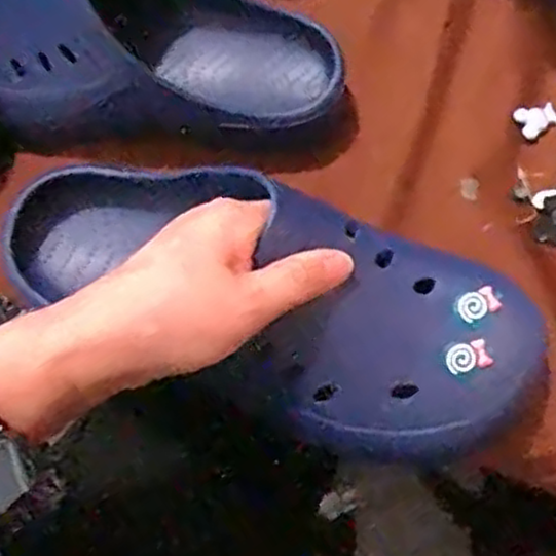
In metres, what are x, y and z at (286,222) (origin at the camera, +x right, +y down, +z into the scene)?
(0.004, -0.026, 0.362)

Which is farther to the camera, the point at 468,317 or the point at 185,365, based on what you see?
the point at 468,317

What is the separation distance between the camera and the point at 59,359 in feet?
1.068

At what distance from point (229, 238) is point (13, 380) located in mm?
105

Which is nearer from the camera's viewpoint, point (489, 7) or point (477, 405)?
point (477, 405)

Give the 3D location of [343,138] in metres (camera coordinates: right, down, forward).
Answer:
(0.039, -0.084, 0.465)

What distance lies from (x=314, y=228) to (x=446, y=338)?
0.084m

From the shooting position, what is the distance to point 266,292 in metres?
0.339

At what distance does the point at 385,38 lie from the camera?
543 mm

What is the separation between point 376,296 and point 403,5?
25.1 centimetres

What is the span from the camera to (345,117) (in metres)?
0.455

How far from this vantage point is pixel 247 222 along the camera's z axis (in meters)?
0.353

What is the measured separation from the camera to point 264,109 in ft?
1.418

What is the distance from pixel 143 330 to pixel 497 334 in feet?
0.562

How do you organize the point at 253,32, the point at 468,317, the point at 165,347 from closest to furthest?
the point at 165,347 < the point at 468,317 < the point at 253,32

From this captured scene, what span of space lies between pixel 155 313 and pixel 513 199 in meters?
0.238

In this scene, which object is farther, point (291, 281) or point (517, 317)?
point (517, 317)

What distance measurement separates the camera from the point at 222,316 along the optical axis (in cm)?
32.7

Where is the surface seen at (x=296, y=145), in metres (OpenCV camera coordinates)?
(0.011, -0.078, 0.457)

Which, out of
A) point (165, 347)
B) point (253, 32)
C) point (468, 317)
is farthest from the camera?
point (253, 32)

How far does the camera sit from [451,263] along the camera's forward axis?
38.0 cm

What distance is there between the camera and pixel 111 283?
0.334 meters
